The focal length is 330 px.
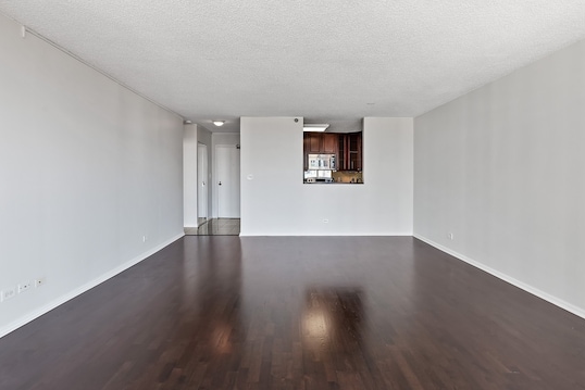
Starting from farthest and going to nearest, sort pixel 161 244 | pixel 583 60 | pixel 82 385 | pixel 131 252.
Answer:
pixel 161 244
pixel 131 252
pixel 583 60
pixel 82 385

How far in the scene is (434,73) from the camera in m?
3.94

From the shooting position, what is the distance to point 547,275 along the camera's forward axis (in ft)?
11.2

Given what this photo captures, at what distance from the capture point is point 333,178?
849 cm

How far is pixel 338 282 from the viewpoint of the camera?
3.92 m

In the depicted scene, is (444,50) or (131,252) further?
(131,252)

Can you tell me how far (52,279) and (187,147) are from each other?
525 cm

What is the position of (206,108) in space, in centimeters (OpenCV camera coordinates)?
(-157, -158, 588)

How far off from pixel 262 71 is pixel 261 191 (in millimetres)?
3453

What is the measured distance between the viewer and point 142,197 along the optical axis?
507 cm

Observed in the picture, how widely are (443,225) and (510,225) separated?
1.74 meters

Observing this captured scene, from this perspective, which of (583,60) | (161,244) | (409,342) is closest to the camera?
(409,342)

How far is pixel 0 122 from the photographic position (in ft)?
8.44

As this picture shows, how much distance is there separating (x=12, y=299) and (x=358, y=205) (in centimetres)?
574

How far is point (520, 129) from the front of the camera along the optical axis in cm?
378

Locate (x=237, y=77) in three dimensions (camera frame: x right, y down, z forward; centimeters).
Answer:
(-70, -149, 409)

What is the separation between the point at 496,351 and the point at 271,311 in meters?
1.82

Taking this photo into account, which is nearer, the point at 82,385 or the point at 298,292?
the point at 82,385

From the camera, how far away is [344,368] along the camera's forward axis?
2172 mm

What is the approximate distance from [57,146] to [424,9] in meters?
3.51

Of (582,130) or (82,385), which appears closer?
(82,385)

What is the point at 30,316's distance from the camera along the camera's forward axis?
2875 mm

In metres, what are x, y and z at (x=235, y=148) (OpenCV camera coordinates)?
(-1.65, -1.35, 9.39)
